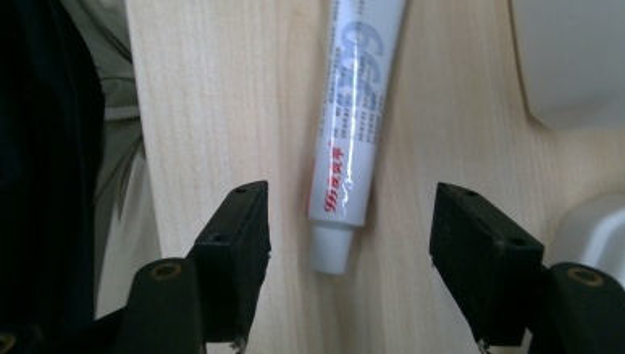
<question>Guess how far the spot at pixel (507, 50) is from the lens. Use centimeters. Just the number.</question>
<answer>14.0</answer>
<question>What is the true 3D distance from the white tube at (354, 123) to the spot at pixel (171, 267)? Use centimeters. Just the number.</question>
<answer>7.7</answer>
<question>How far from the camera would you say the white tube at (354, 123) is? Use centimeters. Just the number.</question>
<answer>12.2</answer>
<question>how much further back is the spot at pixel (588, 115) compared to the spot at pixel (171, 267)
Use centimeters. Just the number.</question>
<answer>4.2</answer>
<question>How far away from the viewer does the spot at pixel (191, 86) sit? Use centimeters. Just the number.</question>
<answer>14.2</answer>
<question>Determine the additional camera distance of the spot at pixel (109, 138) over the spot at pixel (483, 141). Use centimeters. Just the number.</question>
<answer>9.4</answer>
